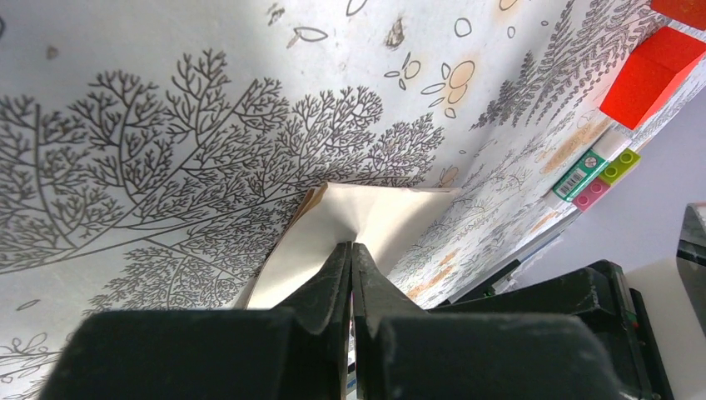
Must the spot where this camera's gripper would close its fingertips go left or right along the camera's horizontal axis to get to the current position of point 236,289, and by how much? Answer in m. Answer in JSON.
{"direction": "left", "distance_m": 0.039}

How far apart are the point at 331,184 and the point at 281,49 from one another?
4.9 cm

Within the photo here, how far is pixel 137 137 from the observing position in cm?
6.5

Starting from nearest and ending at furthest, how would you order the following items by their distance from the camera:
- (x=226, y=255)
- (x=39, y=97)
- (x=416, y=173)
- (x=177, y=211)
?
(x=39, y=97) → (x=177, y=211) → (x=226, y=255) → (x=416, y=173)

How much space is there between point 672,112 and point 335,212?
55.6 cm

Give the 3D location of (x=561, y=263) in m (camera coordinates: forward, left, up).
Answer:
(0.753, -0.438, -0.127)

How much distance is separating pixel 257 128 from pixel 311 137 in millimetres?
16

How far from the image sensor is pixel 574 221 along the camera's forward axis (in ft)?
2.291

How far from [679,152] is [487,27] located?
622 mm

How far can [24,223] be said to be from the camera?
0.064 meters

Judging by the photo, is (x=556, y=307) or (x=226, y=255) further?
(x=556, y=307)

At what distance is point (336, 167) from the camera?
0.353 ft

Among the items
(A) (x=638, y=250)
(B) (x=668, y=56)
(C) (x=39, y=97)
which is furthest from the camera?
(A) (x=638, y=250)

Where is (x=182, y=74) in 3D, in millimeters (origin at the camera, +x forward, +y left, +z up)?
(62, 30, 22)

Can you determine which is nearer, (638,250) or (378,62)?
(378,62)

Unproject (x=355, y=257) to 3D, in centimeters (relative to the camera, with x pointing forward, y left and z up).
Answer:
(12.2, 0.0, -1.8)

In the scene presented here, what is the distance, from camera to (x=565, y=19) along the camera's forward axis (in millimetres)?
126

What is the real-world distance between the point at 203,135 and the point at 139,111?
0.043 feet

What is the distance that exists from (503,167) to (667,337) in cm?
10.4

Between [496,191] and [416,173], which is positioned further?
[496,191]

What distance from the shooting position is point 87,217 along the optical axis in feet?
0.230

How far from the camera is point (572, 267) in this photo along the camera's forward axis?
73.5cm

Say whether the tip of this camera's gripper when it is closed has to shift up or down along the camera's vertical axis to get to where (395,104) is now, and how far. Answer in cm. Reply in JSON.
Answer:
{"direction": "up", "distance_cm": 4.7}

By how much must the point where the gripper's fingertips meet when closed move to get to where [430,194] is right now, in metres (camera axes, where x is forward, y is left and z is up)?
(0.010, -0.036, 0.023)

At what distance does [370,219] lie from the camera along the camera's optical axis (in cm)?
14.5

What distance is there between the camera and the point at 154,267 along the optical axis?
9.1cm

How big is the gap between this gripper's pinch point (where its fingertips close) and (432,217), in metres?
0.059
